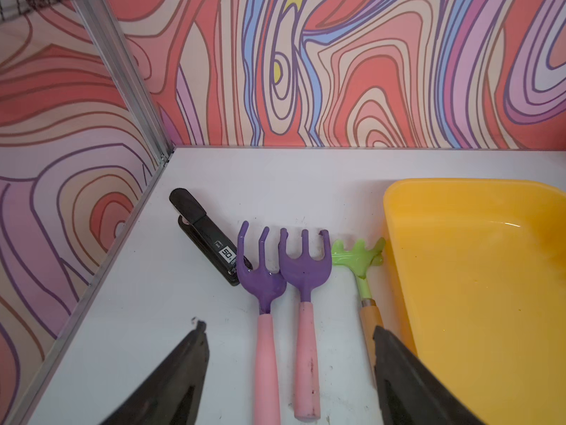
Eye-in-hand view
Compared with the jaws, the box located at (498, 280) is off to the right.
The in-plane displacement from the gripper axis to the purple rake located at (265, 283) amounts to 2.8 cm left and 12.1 cm down.
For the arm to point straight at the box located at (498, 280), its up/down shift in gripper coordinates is 12.8 cm down.
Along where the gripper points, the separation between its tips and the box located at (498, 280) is 17.3 cm.
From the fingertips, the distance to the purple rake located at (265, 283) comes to 20.2 cm.
